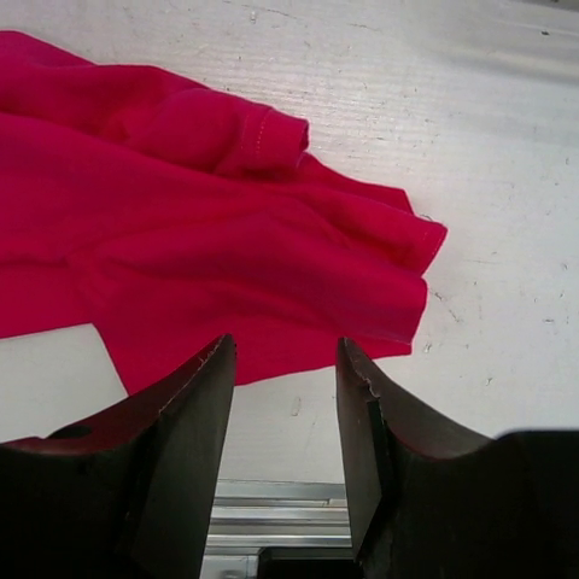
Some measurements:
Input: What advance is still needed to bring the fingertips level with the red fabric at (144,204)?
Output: About 116 millimeters.
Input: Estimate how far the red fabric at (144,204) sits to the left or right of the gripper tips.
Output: Left by 80 millimeters.
